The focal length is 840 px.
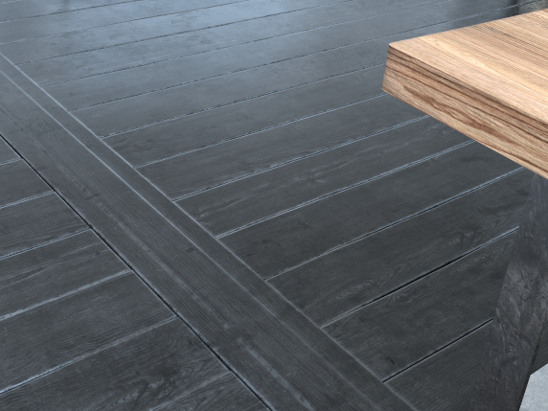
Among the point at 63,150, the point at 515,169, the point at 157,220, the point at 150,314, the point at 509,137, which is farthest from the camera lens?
the point at 515,169

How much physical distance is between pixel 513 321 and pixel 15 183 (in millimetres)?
1194

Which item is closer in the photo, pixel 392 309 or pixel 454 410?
pixel 454 410

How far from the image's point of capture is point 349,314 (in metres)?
1.71

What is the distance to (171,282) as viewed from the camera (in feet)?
5.68

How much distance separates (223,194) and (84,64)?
2.69ft

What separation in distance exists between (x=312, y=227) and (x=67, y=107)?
0.82 meters

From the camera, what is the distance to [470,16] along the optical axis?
10.8ft

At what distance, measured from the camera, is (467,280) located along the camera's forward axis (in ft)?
6.04

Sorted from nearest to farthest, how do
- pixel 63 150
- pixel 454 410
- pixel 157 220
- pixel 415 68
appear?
pixel 415 68
pixel 454 410
pixel 157 220
pixel 63 150

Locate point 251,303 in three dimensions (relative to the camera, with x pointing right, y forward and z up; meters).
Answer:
(-0.04, 1.70, -0.19)

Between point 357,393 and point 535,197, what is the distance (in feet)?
1.65

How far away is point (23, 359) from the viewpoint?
1517 millimetres

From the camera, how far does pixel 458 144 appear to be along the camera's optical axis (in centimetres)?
237

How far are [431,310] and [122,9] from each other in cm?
179

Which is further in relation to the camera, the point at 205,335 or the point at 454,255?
the point at 454,255

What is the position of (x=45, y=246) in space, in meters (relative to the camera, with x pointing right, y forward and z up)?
(-0.48, 1.79, -0.09)

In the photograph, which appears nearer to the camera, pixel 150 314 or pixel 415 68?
pixel 415 68

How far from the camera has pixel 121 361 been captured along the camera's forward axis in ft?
5.04

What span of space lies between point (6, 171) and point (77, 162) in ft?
0.55

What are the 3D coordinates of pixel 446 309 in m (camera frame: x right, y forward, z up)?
(0.35, 1.75, -0.21)

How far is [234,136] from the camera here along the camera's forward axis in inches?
89.7

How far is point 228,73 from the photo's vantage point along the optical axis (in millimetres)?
2627
